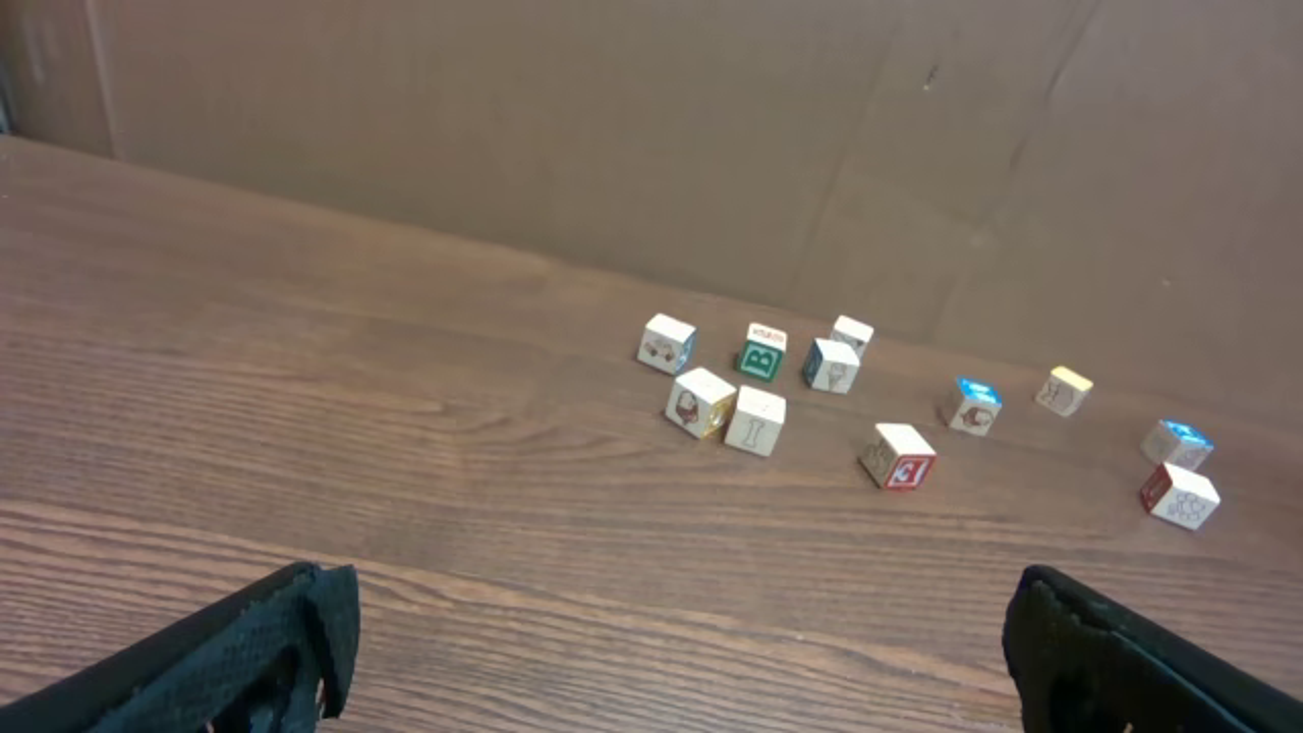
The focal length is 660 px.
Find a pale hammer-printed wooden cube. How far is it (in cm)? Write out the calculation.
Position in the image: (762, 408)
Endpoints: (747, 451), (765, 393)
Span in pixels = sqrt((765 - 747)**2 + (451 - 393)**2) = 61 px
True span ~ 3.9 cm
Depth = focal length * true span / span in pixels = 660 * 3.9 / 61 = 42.2 cm
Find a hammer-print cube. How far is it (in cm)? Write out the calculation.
Position in the image: (666, 345)
Endpoints: (657, 367), (676, 319)
Span in pixels = sqrt((676 - 657)**2 + (367 - 319)**2) = 52 px
True span ~ 3.6 cm
Depth = focal length * true span / span in pixels = 660 * 3.6 / 52 = 45.7 cm
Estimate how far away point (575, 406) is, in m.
0.42
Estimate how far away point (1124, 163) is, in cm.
56.1
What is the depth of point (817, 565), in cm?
34.8
